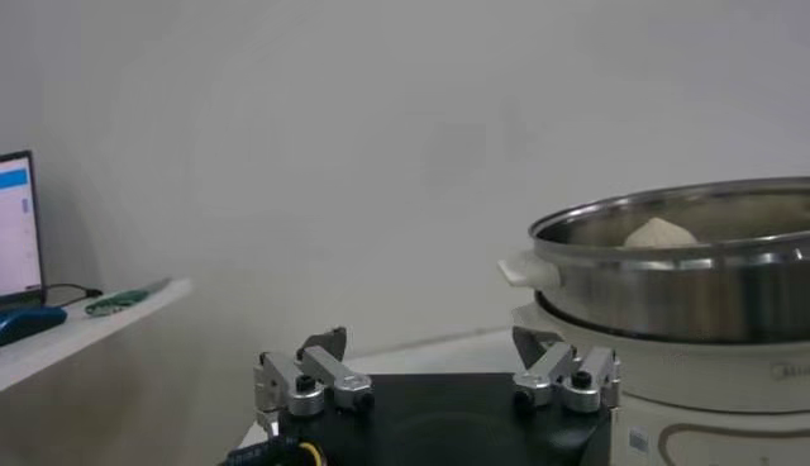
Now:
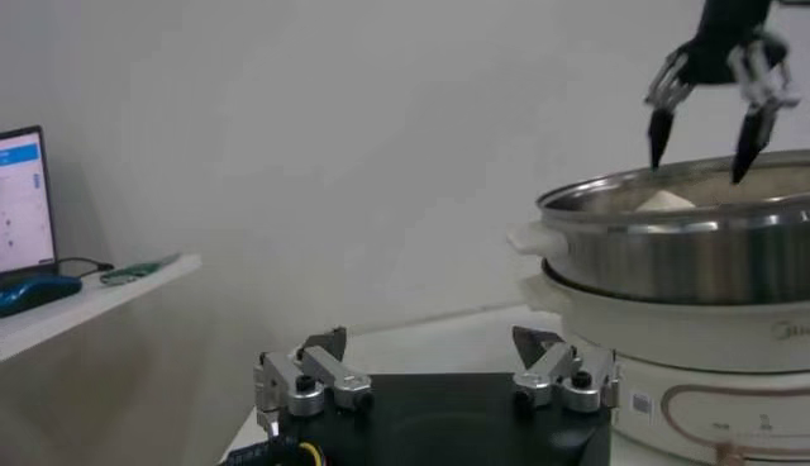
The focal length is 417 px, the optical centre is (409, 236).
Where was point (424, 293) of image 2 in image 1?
[418, 316]
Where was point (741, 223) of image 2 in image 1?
[735, 261]
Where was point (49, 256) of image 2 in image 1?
[36, 282]
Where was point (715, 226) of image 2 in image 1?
[710, 263]
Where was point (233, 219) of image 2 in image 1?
[225, 243]
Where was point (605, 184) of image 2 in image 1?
[597, 209]
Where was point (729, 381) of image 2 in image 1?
[728, 421]
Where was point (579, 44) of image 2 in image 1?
[570, 69]
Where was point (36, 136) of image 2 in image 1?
[25, 160]
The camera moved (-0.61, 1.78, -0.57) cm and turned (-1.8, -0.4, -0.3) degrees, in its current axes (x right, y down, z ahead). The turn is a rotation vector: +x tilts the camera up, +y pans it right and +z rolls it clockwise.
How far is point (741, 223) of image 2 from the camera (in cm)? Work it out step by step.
Match in image 1: (735, 261)
Lens distortion: small
Without the rotation = (735, 261) rotated by (1.8, 0.4, 0.3) degrees = (739, 250)
Shift in y = 250 - 223 = 27 px
Pixels from centre = 250 - 236 = 14 px
Depth = (focal length * move down - pixels from centre * move ahead) / shift = (417 * 1.78 - 14 * (-0.57)) / 27 = (742.26 - (-7.98)) / 27 = 750.24 / 27 = 27.8 cm
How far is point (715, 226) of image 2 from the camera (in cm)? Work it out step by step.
Match in image 1: (710, 263)
Lens distortion: small
Without the rotation = (710, 263) rotated by (1.8, 0.4, 0.3) degrees = (714, 252)
Shift in y = 252 - 226 = 26 px
Pixels from centre = 252 - 236 = 16 px
Depth = (focal length * move down - pixels from centre * move ahead) / shift = (417 * 1.78 - 16 * (-0.57)) / 26 = (742.26 - (-9.12)) / 26 = 751.38 / 26 = 28.9 cm
